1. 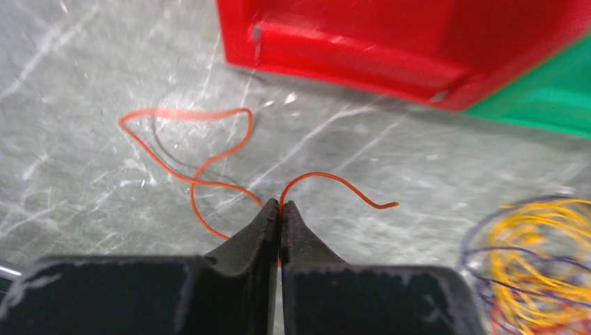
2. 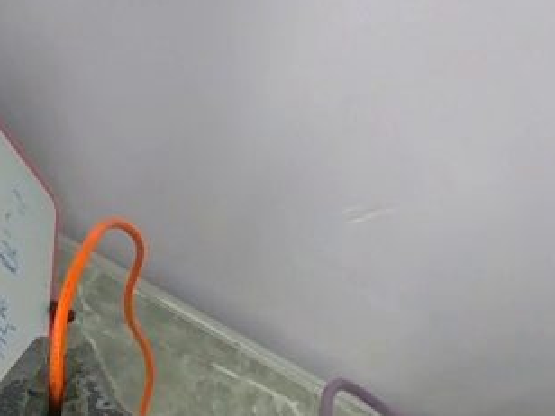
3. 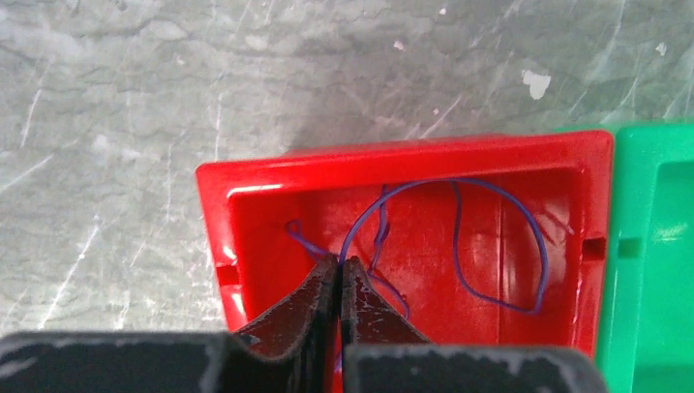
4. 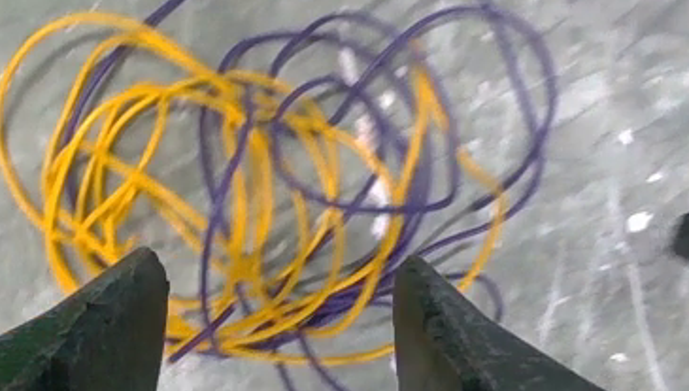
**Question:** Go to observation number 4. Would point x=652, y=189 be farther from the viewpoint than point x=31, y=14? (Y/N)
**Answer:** Y

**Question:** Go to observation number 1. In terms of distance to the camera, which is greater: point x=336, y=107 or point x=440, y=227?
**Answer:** point x=440, y=227

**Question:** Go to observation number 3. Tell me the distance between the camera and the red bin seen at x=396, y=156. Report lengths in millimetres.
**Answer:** I'd estimate 118mm.

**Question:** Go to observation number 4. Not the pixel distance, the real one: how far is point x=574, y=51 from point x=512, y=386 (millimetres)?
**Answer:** ~185mm

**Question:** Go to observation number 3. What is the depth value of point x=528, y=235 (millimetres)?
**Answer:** That's 180mm.

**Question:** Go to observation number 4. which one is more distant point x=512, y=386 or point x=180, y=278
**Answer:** Point x=180, y=278 is more distant.

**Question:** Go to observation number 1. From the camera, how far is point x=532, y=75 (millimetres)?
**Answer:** It's 116mm away.

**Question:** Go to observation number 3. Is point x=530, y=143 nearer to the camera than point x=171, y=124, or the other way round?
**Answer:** Point x=530, y=143 sits closer.

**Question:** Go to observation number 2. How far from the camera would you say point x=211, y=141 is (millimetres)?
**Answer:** Depth: 839mm.

